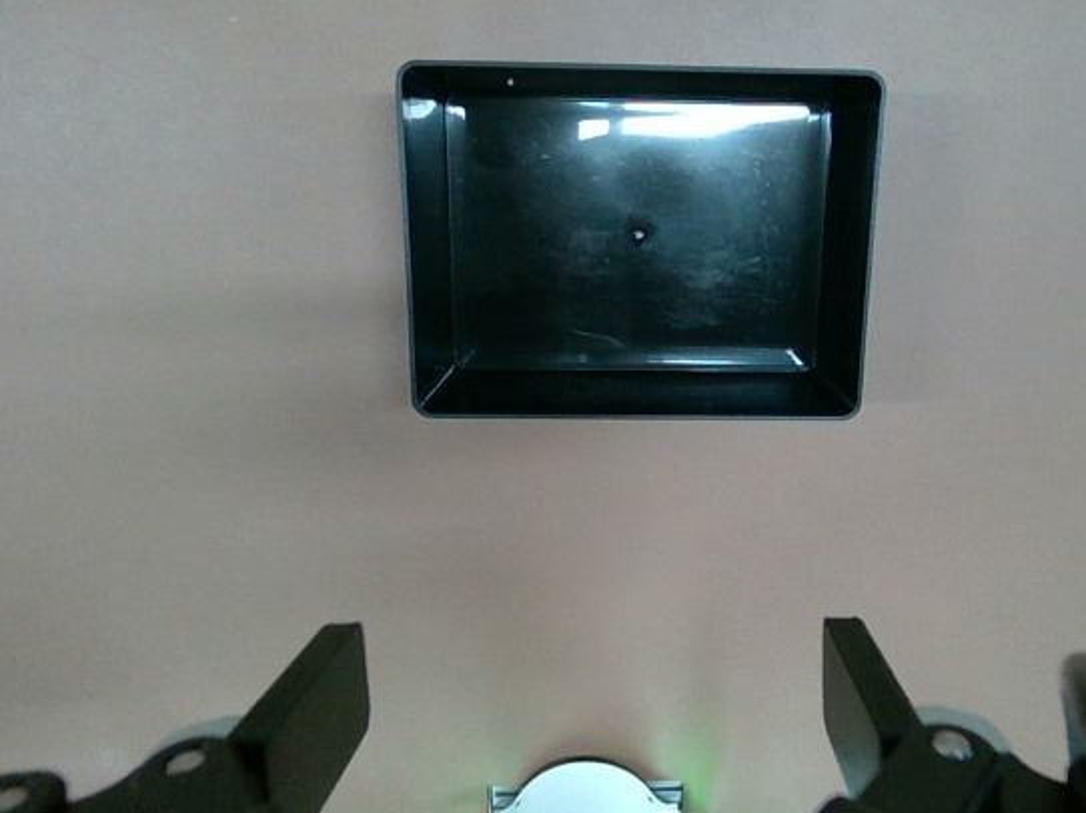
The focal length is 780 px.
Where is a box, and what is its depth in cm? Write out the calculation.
Location: (638, 391)
Edge pixels: (406, 239), (871, 241)
Size in the image = √((871 − 406)² + (241 − 239)²) = 465 px
Real size ≈ 33.4 cm
Depth = focal length × real size / size in the image = 780 × 33.4 / 465 = 56.0 cm
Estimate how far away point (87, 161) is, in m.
0.60
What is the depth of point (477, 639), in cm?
70.3
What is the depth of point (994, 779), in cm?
9.7
